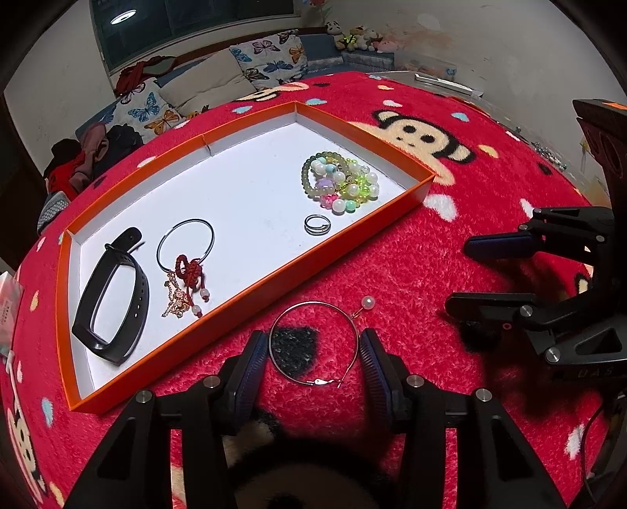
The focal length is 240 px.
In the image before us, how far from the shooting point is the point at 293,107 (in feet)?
0.78

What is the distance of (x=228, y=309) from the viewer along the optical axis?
0.11m

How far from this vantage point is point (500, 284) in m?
0.14

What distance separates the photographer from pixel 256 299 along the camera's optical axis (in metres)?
0.12

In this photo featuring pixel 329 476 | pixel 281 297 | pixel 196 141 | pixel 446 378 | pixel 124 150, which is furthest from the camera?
pixel 124 150

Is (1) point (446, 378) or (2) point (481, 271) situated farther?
(2) point (481, 271)

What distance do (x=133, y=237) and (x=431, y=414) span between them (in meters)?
0.22

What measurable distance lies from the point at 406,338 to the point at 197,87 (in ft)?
5.89

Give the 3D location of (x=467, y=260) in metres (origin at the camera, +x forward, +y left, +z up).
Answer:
(0.150, -0.112, 0.009)

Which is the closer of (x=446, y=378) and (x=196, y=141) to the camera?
(x=446, y=378)

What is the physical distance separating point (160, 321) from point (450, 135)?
362 mm

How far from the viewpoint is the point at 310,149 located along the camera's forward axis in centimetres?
21.8

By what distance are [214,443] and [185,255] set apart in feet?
0.45

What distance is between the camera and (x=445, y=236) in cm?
16.2

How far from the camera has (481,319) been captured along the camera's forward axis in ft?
0.34

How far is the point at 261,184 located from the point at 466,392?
0.695 ft

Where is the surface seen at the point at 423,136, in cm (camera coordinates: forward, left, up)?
(23.5, -13.2, 16.4)

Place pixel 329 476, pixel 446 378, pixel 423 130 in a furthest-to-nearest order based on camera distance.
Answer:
pixel 423 130 > pixel 446 378 > pixel 329 476

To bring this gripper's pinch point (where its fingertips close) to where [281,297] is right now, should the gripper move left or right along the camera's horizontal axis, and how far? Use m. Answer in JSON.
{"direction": "left", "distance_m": 0.019}

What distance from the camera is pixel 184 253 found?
6.19 inches

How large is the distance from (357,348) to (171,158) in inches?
9.53

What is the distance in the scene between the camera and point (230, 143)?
0.739 ft

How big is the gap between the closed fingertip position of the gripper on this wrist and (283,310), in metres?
0.02

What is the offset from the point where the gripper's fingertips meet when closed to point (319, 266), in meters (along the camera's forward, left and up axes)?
(0.010, -0.003, 0.038)

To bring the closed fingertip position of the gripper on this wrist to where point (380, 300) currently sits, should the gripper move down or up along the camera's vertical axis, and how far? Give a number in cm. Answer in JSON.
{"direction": "up", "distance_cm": 1.8}

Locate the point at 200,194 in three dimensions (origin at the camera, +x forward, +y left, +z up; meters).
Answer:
(0.190, 0.101, 0.069)

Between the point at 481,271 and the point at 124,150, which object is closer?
the point at 481,271
